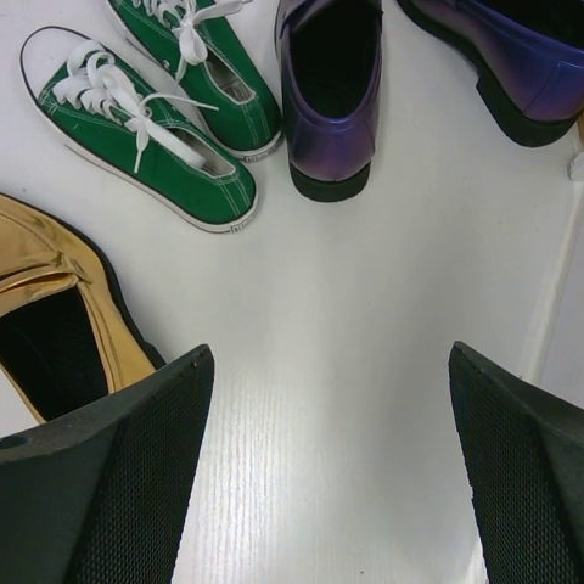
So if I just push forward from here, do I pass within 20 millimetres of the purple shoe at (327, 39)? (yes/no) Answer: No.
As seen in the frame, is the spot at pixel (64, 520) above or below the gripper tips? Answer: Below.
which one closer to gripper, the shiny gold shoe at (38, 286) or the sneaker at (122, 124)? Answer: The shiny gold shoe.
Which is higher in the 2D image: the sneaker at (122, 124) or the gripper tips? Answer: The sneaker at (122, 124).
